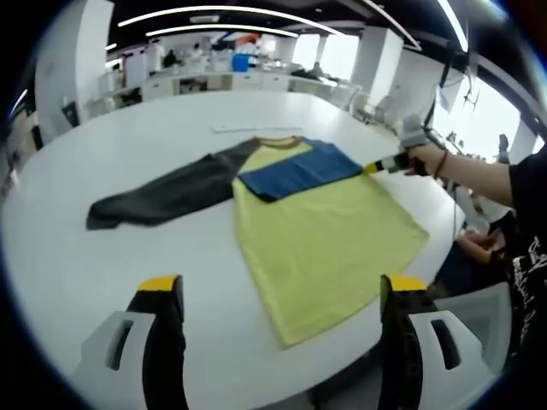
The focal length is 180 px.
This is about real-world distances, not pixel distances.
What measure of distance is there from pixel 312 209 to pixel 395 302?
24.1 cm

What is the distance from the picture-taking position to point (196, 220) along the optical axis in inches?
9.81

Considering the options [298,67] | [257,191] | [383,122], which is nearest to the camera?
[257,191]

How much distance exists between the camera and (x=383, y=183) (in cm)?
42.0

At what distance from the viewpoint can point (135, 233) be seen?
20.7 centimetres

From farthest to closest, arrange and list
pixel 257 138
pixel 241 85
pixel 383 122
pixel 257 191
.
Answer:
pixel 383 122, pixel 241 85, pixel 257 138, pixel 257 191

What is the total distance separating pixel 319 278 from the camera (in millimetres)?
219

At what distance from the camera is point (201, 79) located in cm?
327.3

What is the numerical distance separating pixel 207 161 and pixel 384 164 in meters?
0.388

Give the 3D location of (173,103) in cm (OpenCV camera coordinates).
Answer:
(-49.1, -45.4, 64.4)

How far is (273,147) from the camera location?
434 mm

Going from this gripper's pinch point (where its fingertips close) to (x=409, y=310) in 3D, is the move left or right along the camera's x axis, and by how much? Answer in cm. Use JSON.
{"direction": "right", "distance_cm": 6.5}

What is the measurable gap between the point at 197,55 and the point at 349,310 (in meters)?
2.454

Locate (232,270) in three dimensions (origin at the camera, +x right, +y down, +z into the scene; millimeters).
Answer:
(-59, 84, 208)

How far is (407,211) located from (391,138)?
3.905 meters

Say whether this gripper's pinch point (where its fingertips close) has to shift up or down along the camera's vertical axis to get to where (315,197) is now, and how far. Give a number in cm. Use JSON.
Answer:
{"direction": "up", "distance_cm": 5.9}

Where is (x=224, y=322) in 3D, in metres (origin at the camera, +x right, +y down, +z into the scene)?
(-0.061, 0.131, 0.160)

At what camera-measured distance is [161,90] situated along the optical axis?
58.50 inches

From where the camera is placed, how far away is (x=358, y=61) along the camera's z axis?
3261 millimetres

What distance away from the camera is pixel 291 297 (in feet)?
0.639

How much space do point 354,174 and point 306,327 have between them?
13.71 inches

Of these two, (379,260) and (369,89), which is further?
(369,89)

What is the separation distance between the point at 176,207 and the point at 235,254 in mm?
126

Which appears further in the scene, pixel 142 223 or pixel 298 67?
pixel 298 67

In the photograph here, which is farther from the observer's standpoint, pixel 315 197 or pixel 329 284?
pixel 315 197

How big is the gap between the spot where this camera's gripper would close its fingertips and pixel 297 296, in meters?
0.098

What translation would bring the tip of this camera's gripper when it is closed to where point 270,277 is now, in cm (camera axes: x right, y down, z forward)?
(-1.0, 4.2, 8.7)
